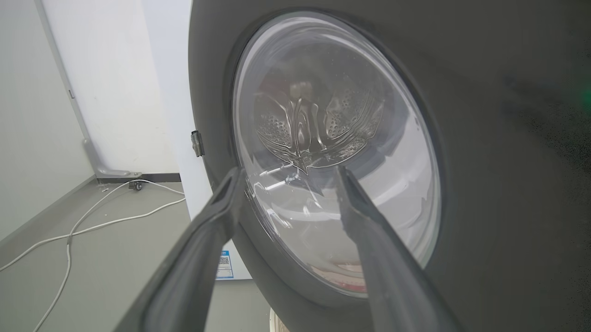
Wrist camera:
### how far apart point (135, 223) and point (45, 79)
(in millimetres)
659

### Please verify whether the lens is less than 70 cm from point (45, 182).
no

